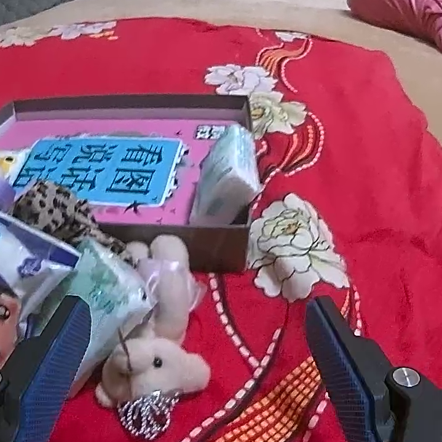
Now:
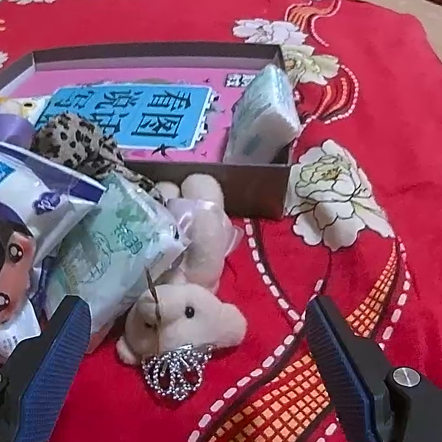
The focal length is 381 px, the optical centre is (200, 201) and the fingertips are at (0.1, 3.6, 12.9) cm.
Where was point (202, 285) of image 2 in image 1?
[168, 339]
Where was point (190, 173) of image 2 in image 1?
[158, 233]
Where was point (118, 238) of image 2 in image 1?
[93, 299]
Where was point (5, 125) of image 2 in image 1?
out of view
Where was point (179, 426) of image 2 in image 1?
out of view
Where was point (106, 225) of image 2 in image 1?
[82, 287]
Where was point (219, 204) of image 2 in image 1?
[184, 264]
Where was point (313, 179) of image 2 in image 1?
[273, 233]
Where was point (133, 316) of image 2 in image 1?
[108, 367]
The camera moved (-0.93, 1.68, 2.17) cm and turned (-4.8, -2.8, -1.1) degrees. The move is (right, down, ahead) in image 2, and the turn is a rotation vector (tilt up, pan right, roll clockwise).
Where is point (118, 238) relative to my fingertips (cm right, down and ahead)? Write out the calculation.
Match in image 1: (93, 299)
Lens distortion: too large to triangulate
Depth ≈ 16.7 cm
Right of the camera = (x - centre x) * depth / focal length = (118 - 200) * 16.7 / 381 = -3.6 cm
Down from the camera = (y - centre y) * depth / focal length = (238 - 201) * 16.7 / 381 = 1.6 cm
From the fingertips = (right, down, depth) - fingertips = (-3.6, 1.6, 16.7) - (0.1, 3.6, 12.9) = (-3.7, -2.0, 3.8) cm
Is that point where the fingertips would close? no
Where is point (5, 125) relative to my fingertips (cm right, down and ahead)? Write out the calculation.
Match in image 1: out of view, so can't triangulate
Depth ≈ 21.0 cm
Right of the camera ≈ -12.1 cm
Down from the camera ≈ -4.7 cm
From the fingertips = (right, down, depth) - fingertips = (-12.1, -4.7, 21.0) - (0.1, 3.6, 12.9) = (-12.2, -8.3, 8.1) cm
Is that point where the fingertips would close? no
